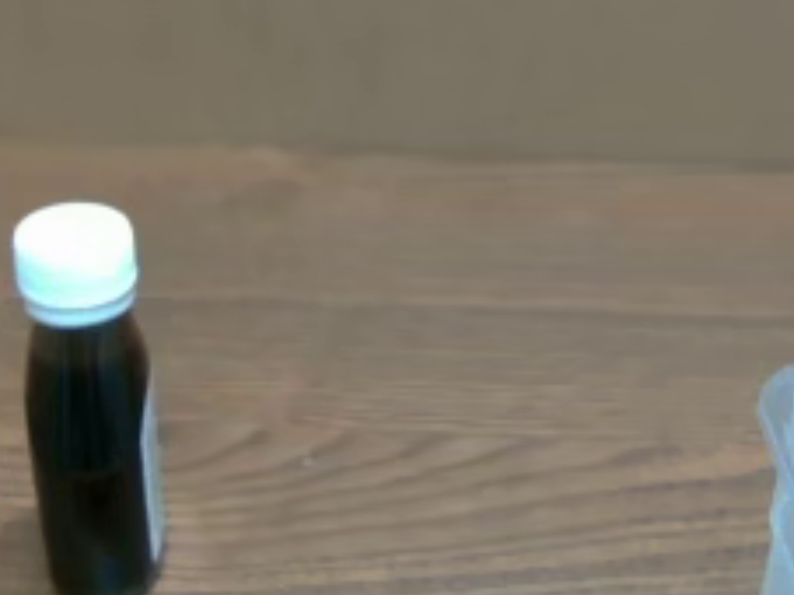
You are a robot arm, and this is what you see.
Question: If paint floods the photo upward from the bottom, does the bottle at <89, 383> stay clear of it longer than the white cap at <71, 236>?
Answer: no

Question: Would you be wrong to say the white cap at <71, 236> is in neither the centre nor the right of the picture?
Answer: no

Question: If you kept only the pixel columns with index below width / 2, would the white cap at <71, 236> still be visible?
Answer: yes

